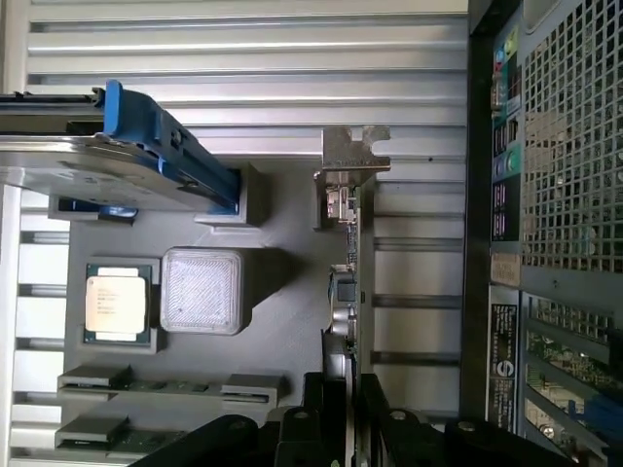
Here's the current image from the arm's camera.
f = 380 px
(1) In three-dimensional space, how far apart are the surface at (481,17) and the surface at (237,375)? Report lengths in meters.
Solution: approximately 0.277 meters
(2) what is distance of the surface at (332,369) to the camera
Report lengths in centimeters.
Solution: approximately 13.3 centimeters
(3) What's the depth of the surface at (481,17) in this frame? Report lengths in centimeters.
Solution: approximately 22.9 centimeters
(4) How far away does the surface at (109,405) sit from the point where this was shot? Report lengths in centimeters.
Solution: approximately 26.9 centimeters
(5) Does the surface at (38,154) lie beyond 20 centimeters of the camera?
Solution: no
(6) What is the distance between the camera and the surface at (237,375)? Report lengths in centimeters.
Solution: approximately 26.3 centimeters
